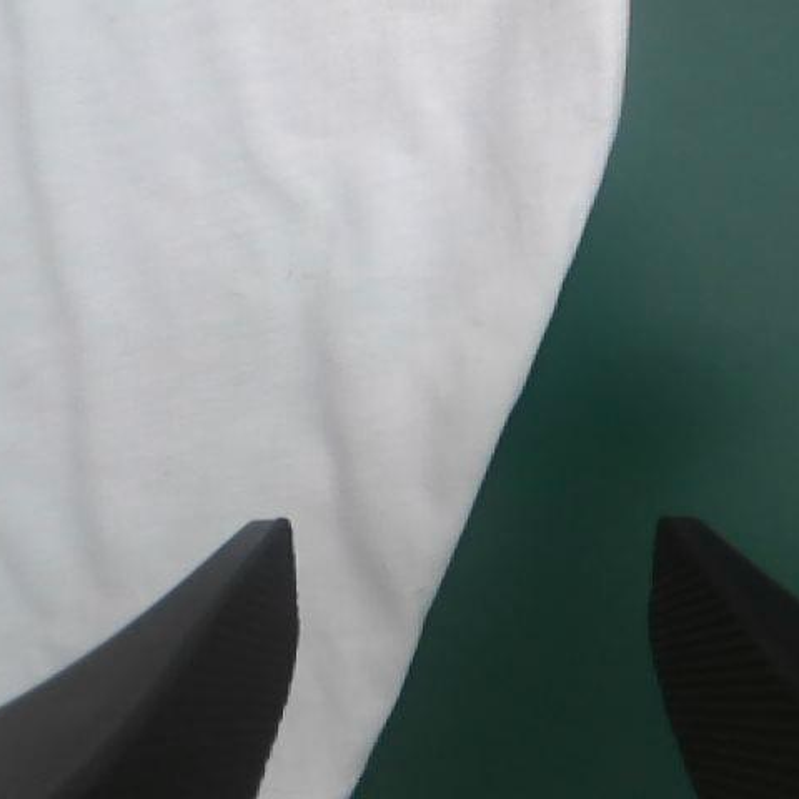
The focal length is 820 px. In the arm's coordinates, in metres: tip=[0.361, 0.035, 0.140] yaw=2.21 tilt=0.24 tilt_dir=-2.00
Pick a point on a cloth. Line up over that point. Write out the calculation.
Cloth: at (227, 250)
Spot straight below the gripper: (497, 458)
Error right in the image ≈ -0.063 m
Error up in the image ≈ 0.047 m
Image right, in the arm's axes = (cos(yaw), sin(yaw)) = (cos(2.21), sin(2.21)) = (-0.597, 0.803)
Image up, in the arm's axes = (-sin(yaw), cos(yaw)) = (-0.803, -0.597)
Move = error right × image right + error up × image up = -0.063 × (-0.597, 0.803) + 0.047 × (-0.803, -0.597) = (0.000, -0.079) m
Goal = tip + move = (0.361, 0.035) + (0.000, -0.079) = (0.361, -0.044) m
Length of the move = √(0.000² + (-0.079)²) = 0.079 m
Already lined up (within 0.02 m)? 0.079 ≥ 0.02, so no
